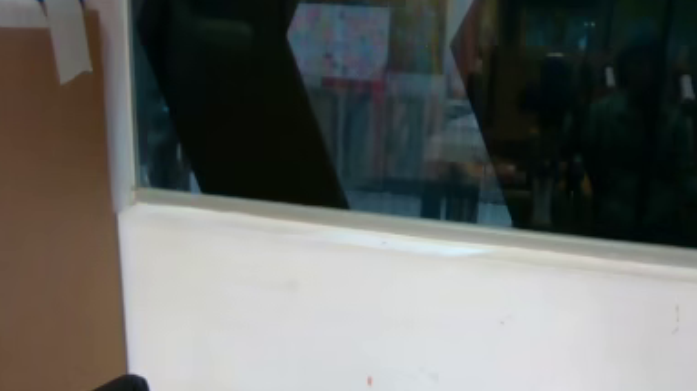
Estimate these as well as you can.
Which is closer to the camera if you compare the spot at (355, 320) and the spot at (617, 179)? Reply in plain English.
The spot at (617, 179), I think.
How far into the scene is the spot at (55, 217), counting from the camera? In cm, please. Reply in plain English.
The spot at (55, 217) sits about 73.3 cm away.
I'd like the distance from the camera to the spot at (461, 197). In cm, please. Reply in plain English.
Around 71.1 cm.
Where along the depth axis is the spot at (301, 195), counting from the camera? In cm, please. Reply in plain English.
Somewhere near 77.9 cm.
